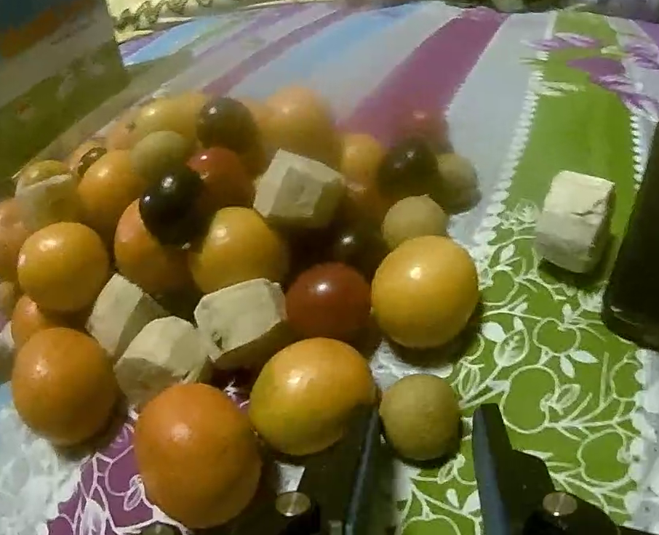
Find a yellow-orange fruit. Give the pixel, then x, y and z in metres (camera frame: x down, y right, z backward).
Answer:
(310,397), at (0.036, -0.006, -0.122)

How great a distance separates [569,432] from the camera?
10.6 cm

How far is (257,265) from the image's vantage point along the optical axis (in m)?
0.152

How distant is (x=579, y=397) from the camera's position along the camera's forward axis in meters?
0.112

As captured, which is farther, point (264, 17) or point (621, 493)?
point (264, 17)

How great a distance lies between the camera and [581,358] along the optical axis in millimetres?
122

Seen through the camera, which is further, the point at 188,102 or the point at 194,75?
the point at 194,75

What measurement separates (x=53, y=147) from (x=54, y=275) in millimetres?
237

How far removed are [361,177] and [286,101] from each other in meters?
0.047

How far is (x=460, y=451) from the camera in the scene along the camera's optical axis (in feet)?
0.376

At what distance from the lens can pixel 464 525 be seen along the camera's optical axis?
9.7 cm

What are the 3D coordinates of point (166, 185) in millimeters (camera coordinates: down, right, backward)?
(-28, -56, -145)

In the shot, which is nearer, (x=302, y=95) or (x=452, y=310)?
(x=452, y=310)

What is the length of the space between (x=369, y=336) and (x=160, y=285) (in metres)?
0.083

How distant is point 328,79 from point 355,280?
0.249 m

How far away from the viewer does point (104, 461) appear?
13.9 centimetres

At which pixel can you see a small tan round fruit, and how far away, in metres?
[423,416], 0.109 metres

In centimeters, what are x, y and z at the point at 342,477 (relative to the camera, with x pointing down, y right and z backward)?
(4.3, 0.2, -8.5)

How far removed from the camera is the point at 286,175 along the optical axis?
6.19 inches
